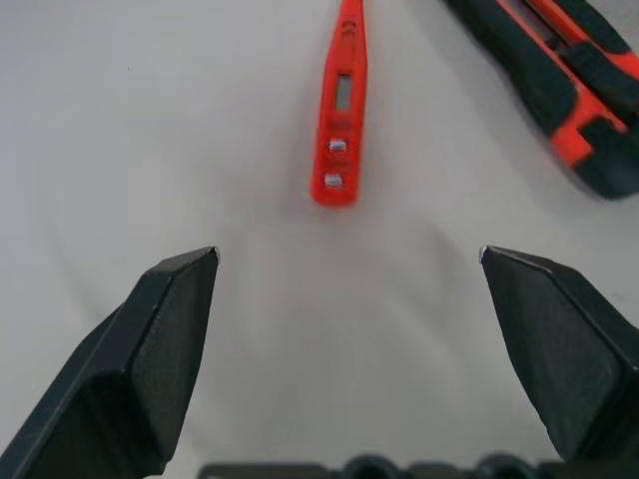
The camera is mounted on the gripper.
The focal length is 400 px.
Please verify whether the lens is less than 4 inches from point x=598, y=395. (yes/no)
Yes.
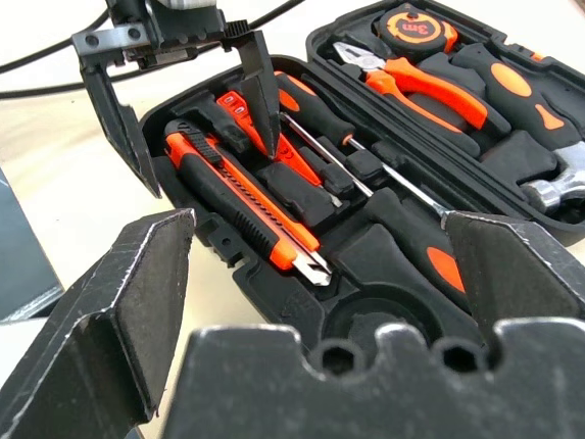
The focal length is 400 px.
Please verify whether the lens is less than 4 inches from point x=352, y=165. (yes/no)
No.
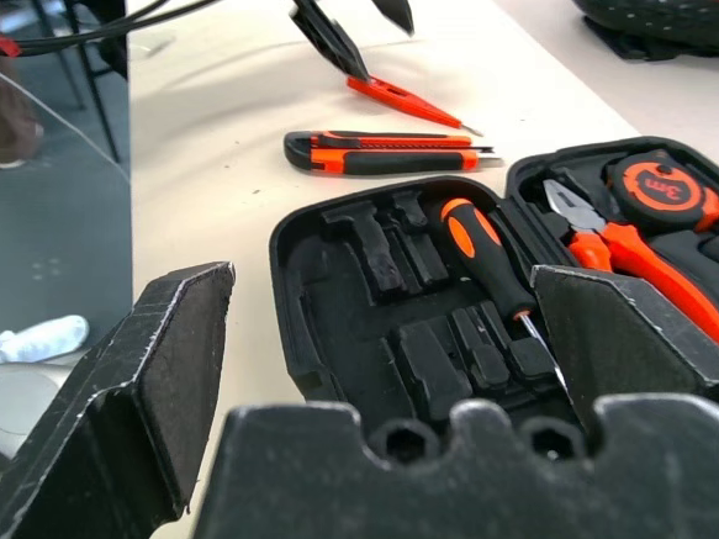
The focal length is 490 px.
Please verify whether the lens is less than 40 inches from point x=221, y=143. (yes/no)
Yes.
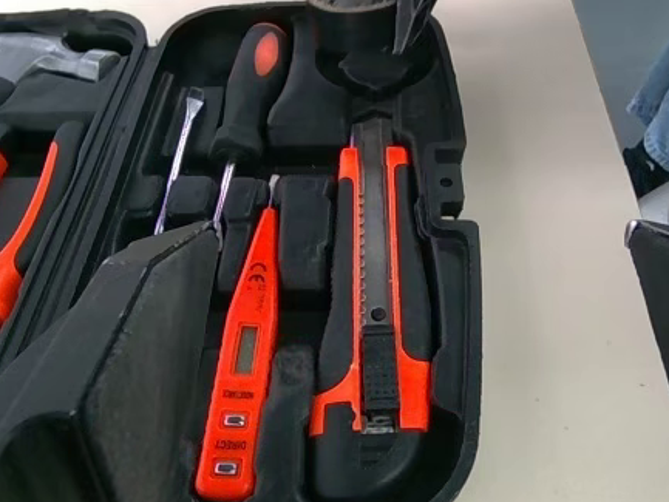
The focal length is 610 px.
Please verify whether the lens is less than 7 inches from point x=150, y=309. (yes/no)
Yes.
